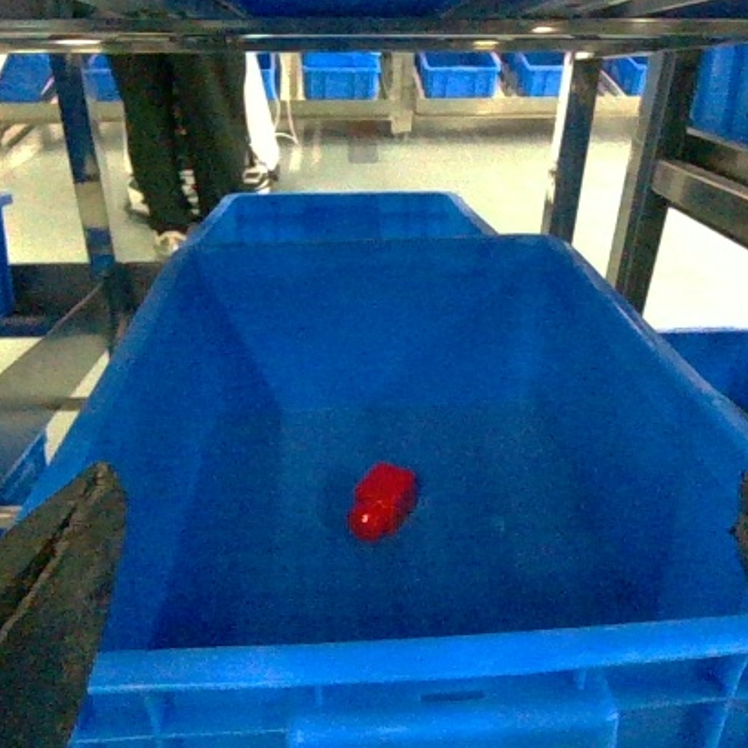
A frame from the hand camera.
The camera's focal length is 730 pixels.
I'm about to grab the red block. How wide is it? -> approximately 0.050 meters
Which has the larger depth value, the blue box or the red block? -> the red block
